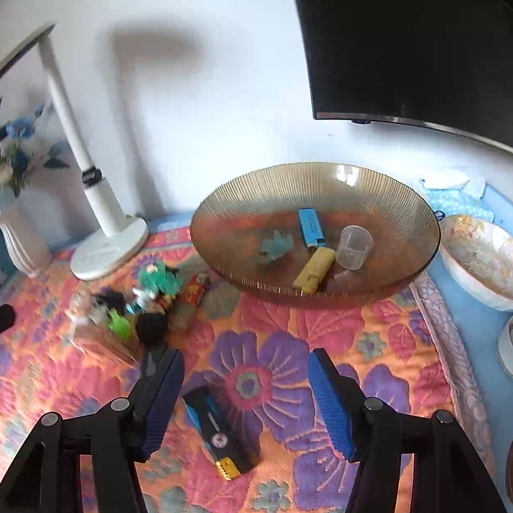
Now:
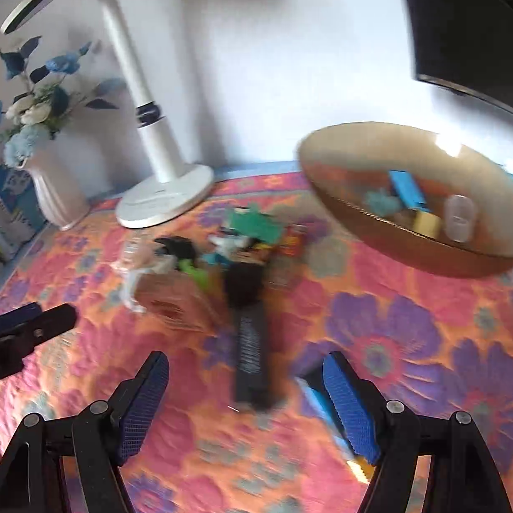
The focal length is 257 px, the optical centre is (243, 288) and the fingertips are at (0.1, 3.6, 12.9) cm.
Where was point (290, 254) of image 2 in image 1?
[190, 301]
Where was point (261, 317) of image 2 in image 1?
[163, 353]
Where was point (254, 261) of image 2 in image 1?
[157, 310]
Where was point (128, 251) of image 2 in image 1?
[76, 302]
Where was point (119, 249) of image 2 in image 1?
[70, 300]
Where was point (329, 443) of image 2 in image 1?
[204, 447]
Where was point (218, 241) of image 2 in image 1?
[138, 292]
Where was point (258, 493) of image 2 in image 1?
[155, 481]
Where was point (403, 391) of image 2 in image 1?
[270, 411]
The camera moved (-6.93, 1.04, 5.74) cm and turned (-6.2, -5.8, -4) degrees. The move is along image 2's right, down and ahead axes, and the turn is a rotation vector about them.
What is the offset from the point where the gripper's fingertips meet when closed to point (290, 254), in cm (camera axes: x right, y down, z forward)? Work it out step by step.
In image 1: (190, 301)
Lens distortion: small
Corrected for the turn = (190, 301) rotated by (6.2, 5.8, 4) degrees = (217, 270)
Disparity in x = 217 - 290 = -73 px
Pixels from centre = 217 - 243 = -26 px
Depth = (focal length × move right - pixels from centre × move ahead) / disparity = (257 × (-6.93) - (-26) × 5.74) / (-73) = (-1781.01 - (-149.24)) / (-73) = -1631.77 / (-73) = 22.4 cm
Right of the camera = (x - centre x) × depth / focal length = (290 - 243) × 22.4 / 257 = 4.1 cm
Down from the camera = (y - centre y) × depth / focal length = (254 - 288) × 22.4 / 257 = -3.0 cm
From the fingertips = (right, down, depth) - fingertips = (4.1, -3.0, 22.4) - (0.1, 3.6, 12.9) = (4.0, -6.6, 9.5) cm
If I closed now, would that point be between the fingertips? no
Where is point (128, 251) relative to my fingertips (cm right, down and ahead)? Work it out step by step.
In image 1: (76, 302)
Lens distortion: too large to triangulate
Depth by eye ≈ 24.1 cm
Right of the camera ≈ -11.7 cm
Down from the camera ≈ -3.7 cm
From the fingertips = (right, down, depth) - fingertips = (-11.7, -3.7, 24.1) - (0.1, 3.6, 12.9) = (-11.8, -7.3, 11.2) cm
If I closed now, would that point be between the fingertips? no
